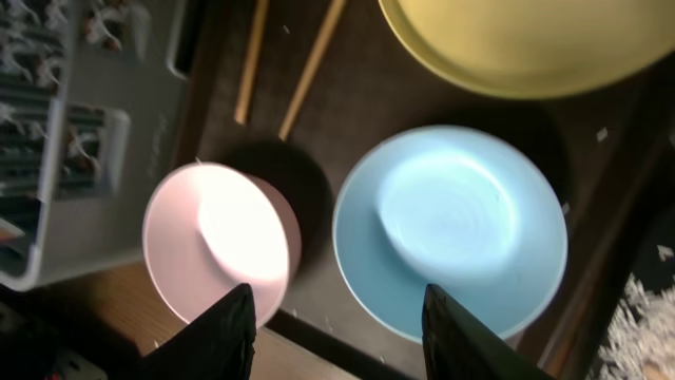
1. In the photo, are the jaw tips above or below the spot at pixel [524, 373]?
Above
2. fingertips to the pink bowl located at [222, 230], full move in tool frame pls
Left: 0.095 m, then down: 0.079 m, then forward: 0.172 m
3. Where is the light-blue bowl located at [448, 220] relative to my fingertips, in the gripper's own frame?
Right: 0.075 m, then down: 0.041 m, then forward: 0.125 m
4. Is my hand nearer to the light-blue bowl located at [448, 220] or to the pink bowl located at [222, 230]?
The light-blue bowl
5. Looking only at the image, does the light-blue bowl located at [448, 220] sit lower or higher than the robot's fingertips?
Higher
